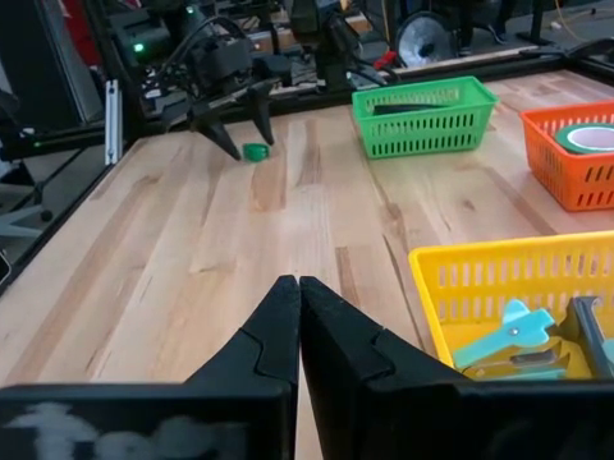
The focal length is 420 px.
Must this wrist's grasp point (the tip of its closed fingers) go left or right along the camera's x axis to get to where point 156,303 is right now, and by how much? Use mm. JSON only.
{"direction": "left", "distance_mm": 124}

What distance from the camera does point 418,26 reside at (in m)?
3.263

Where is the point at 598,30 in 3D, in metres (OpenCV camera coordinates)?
(2.603, -1.803, 3.992)

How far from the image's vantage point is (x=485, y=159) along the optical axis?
47.4 cm

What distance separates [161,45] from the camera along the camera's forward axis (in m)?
0.494

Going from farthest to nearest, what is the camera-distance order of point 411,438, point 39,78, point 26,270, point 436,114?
point 39,78
point 436,114
point 26,270
point 411,438

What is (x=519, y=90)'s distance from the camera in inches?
25.46

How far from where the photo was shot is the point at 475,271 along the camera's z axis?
0.857 ft

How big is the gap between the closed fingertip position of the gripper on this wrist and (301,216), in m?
0.312

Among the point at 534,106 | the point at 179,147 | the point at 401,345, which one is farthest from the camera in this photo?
the point at 179,147

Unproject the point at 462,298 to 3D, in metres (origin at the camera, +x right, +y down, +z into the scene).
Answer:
(0.096, 0.043, 0.269)

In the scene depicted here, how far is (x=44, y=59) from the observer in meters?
3.125

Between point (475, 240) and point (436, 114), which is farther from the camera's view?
point (436, 114)

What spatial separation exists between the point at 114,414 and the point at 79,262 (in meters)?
0.426

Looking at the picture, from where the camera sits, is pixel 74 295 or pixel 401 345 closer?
pixel 401 345

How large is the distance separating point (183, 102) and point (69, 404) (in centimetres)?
52.9

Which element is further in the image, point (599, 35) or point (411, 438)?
point (599, 35)

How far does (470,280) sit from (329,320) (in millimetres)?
206

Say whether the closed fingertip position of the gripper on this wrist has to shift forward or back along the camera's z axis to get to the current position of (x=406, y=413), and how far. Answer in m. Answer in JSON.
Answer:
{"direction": "back", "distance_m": 0.060}

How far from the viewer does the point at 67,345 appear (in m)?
0.303

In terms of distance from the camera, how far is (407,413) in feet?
0.161

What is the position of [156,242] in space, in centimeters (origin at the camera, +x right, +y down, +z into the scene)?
(-15.5, 1.2, 41.5)

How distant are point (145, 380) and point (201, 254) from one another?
0.141 m

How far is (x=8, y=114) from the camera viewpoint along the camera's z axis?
683 mm

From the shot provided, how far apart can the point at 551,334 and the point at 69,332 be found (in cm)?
33.4

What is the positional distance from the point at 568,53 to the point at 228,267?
0.652 metres

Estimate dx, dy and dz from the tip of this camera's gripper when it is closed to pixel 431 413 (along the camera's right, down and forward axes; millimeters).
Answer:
(13, 0, -66)
